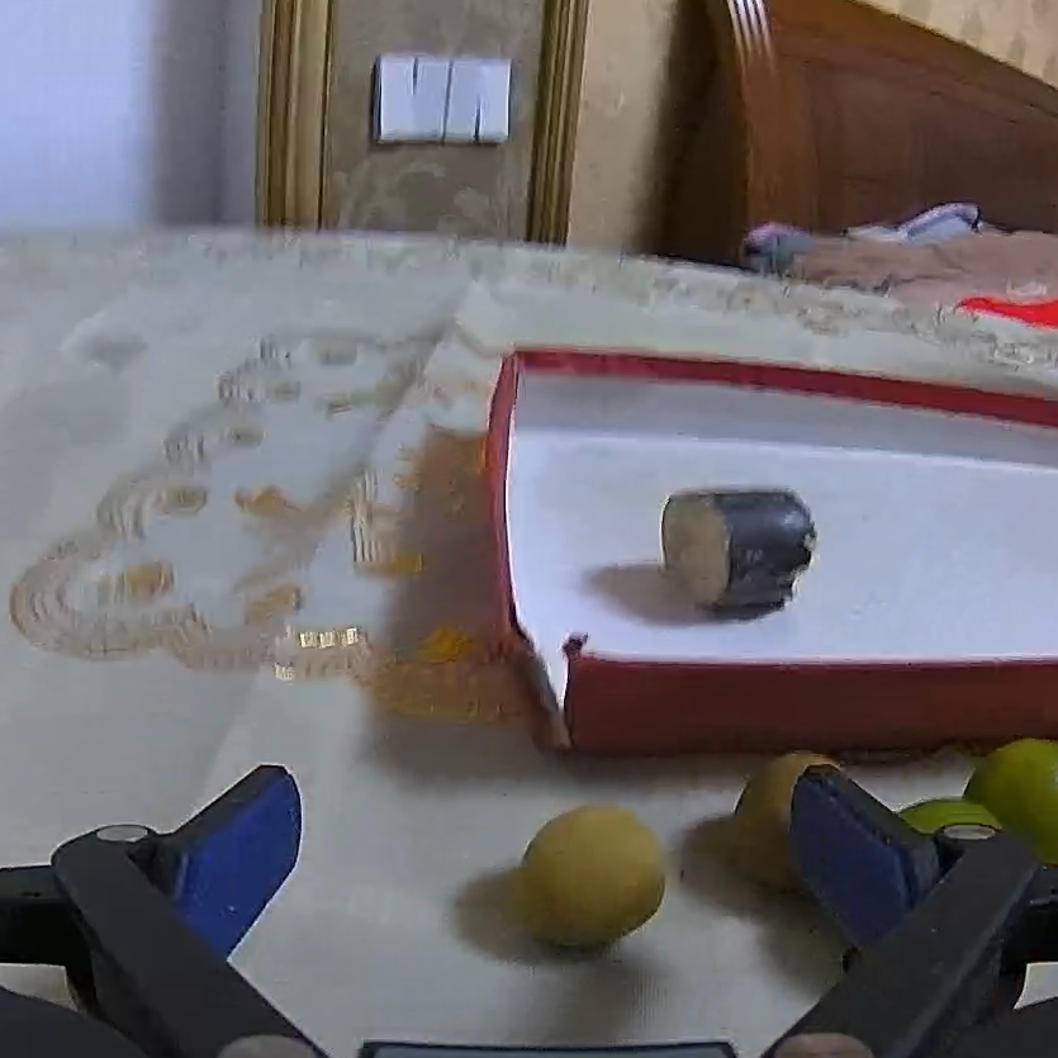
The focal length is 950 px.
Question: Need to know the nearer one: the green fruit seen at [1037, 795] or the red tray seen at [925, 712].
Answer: Looks like the green fruit.

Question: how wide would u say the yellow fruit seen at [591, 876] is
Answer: Around 3.0 cm across.

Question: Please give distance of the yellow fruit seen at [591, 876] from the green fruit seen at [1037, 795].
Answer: It's about 9.7 cm.

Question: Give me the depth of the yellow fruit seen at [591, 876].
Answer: About 16.4 cm from the camera.

